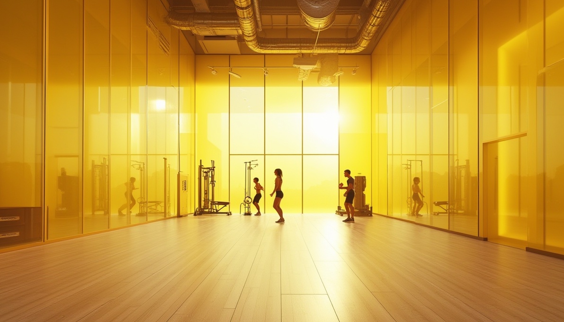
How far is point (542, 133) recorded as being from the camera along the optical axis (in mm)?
5403

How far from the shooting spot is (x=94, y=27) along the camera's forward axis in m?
7.38

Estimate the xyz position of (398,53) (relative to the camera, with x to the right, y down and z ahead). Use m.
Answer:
(3.51, -3.22, 11.89)

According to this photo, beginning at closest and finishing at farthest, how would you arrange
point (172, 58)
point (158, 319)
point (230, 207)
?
point (158, 319) → point (172, 58) → point (230, 207)

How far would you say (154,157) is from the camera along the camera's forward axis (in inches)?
410

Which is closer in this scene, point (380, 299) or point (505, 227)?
point (380, 299)

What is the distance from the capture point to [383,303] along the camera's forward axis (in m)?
2.87

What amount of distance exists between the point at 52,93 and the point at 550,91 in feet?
23.5

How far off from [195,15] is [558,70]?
8666mm

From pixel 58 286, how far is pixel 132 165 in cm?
584

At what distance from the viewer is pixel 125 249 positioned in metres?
5.45

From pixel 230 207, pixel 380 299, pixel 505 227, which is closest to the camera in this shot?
pixel 380 299

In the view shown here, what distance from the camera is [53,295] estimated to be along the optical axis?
3.06m

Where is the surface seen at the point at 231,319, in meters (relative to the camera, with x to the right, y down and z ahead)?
(-0.32, 0.99, 2.49)

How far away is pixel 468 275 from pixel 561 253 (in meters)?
2.08

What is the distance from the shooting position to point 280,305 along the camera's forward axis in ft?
9.15

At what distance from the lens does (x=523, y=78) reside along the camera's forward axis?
231 inches

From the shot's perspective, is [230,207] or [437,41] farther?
[230,207]

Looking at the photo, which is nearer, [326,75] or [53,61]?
[53,61]

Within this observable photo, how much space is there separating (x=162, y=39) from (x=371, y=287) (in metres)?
10.1

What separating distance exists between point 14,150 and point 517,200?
744cm

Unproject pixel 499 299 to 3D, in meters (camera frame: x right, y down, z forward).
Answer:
(1.64, 1.04, 3.01)

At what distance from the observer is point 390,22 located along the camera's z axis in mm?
12720
